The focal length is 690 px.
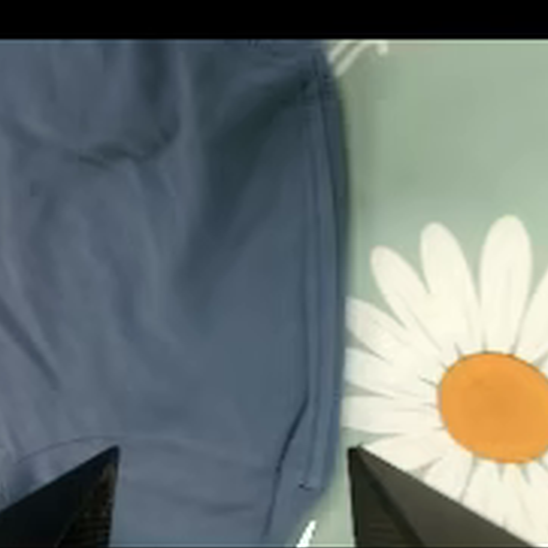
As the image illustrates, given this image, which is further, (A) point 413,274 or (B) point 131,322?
(B) point 131,322

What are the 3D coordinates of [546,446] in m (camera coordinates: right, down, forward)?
(0.088, 0.056, 0.228)

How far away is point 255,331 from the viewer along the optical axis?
0.270m

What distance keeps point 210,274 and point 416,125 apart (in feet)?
0.321

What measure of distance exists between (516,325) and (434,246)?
0.114 ft

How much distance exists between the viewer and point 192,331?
0.287m

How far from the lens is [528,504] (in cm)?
23.8

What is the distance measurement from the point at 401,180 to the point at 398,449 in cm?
10.1

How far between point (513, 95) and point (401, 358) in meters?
0.092

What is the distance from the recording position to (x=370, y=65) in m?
0.216

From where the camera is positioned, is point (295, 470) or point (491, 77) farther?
point (295, 470)

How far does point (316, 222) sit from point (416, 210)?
3.5 cm

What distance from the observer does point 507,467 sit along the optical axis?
0.778ft

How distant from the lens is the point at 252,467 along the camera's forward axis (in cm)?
29.9

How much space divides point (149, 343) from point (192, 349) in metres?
0.024

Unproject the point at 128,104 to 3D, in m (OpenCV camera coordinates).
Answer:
(-0.055, -0.063, 0.263)

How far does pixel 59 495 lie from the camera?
0.150 m

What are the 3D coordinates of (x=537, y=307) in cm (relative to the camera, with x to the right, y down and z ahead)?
(7.9, 1.0, 21.5)

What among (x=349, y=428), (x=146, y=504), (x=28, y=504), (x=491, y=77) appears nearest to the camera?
(x=28, y=504)

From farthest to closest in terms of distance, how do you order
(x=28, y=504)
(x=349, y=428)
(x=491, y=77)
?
(x=349, y=428) → (x=491, y=77) → (x=28, y=504)

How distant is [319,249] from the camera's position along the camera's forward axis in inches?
9.66

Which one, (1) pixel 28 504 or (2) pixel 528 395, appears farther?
(2) pixel 528 395

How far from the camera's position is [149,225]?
279 mm
